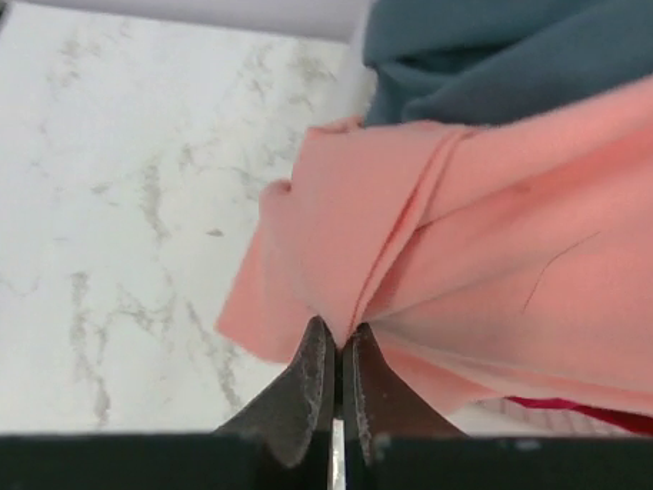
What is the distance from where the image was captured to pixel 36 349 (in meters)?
0.418

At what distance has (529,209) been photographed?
0.161m

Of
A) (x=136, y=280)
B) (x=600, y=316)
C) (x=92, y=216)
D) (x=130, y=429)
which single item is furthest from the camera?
(x=92, y=216)

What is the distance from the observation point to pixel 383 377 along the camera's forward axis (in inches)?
4.00

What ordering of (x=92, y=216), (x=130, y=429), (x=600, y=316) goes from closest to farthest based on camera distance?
(x=600, y=316) < (x=130, y=429) < (x=92, y=216)

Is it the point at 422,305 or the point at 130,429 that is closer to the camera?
the point at 422,305

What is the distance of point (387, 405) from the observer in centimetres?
8.8

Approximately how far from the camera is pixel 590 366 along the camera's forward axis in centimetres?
15.8

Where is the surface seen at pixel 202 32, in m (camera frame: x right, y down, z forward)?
(-0.103, -0.177, 0.471)

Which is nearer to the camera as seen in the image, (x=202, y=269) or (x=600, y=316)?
(x=600, y=316)

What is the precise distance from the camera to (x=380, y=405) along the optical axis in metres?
0.088

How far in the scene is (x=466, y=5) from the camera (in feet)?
0.830

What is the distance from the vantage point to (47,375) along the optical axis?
40.9 centimetres

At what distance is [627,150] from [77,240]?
1.300 ft

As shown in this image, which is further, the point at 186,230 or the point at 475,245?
the point at 186,230

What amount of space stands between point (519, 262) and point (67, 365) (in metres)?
0.356

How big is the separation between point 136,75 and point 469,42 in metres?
0.321

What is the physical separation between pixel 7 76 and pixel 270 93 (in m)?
0.257

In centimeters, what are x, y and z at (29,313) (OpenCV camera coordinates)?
(-22.5, 5.2, 42.9)

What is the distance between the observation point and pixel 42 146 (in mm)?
476

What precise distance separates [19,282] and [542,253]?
1.352ft

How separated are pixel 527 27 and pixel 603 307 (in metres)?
0.139

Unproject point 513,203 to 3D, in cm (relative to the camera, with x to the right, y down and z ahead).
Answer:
(5.5, -1.2, 16.2)
